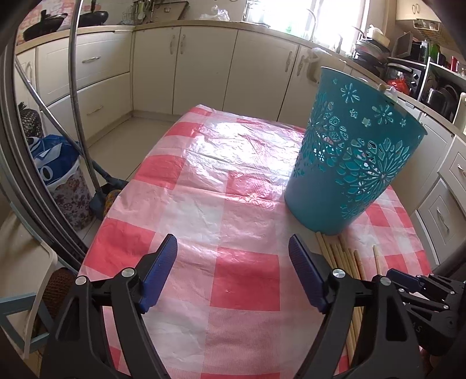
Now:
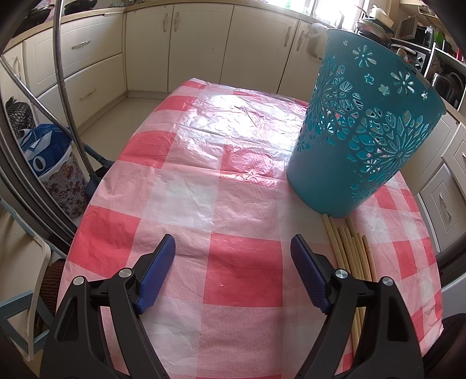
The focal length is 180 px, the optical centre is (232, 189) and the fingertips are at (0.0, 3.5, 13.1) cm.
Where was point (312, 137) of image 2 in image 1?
[306, 164]
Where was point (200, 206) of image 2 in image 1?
[208, 223]
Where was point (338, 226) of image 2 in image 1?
[331, 243]
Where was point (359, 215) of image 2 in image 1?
[351, 232]
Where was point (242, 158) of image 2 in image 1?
[245, 183]
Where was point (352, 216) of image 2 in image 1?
[344, 233]
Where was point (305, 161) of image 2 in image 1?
[301, 185]
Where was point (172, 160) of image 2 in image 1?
[182, 183]
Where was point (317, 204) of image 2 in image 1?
[311, 223]
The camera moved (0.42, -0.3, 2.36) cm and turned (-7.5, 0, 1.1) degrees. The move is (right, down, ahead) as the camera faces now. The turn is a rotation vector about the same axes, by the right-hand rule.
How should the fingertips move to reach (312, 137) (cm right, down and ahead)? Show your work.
Same point in image 1: (306, 164)
Lens distortion: too large to triangulate
Estimated depth ≈ 14.1 cm
Right of the camera ≈ 7.0 cm
Down from the camera ≈ -4.6 cm
From the fingertips = (right, down, depth) − fingertips = (7.0, -4.6, 14.1) − (0.0, 3.5, 13.1) = (7.0, -8.1, 1.0) cm
Between the fingers? no
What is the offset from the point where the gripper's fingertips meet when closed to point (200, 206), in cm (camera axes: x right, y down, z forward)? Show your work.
Same point in image 1: (208, 223)
Lens distortion: small
Without the rotation = (208, 223) rotated by (7.5, 0, -1.1) degrees = (209, 199)
Parallax in x = 209 − 200 = 9 px, too small to triangulate
Estimated depth ≈ 14.8 cm
Right of the camera = (x − centre x) × depth ÷ focal length = (200 − 232) × 14.8 ÷ 180 = -2.6 cm
Down from the camera = (y − centre y) × depth ÷ focal length = (206 − 189) × 14.8 ÷ 180 = 1.4 cm
From the fingertips = (right, down, depth) − fingertips = (-2.6, 1.4, 14.8) − (0.0, 3.5, 13.1) = (-2.6, -2.1, 1.7) cm
Between the fingers? no
